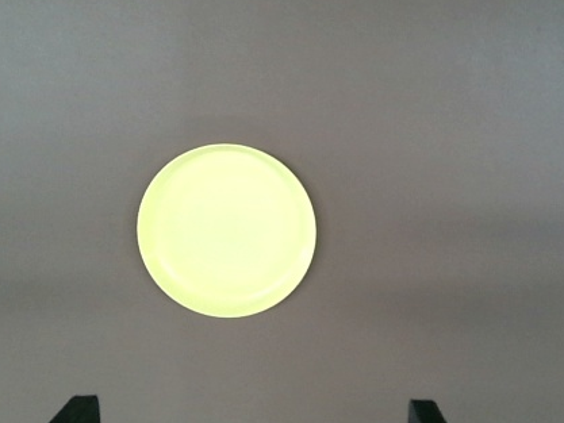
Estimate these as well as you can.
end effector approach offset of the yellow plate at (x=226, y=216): 0.395 meters
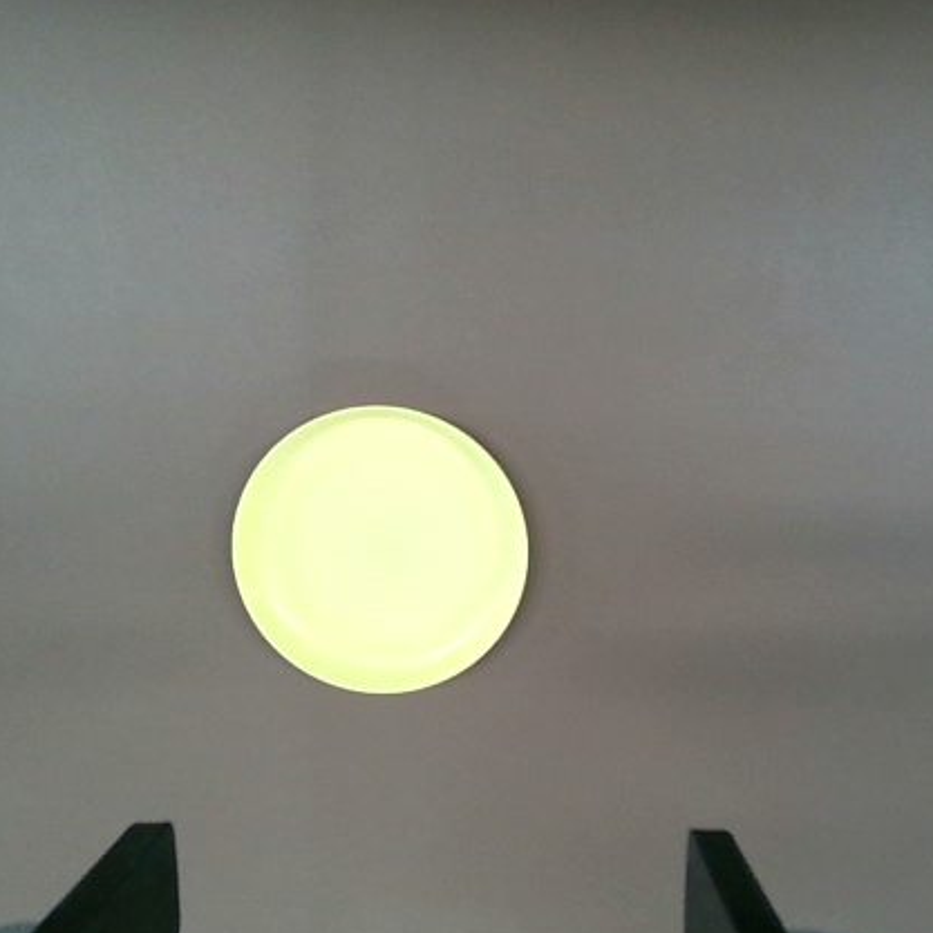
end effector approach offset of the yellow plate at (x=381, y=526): 0.395 meters
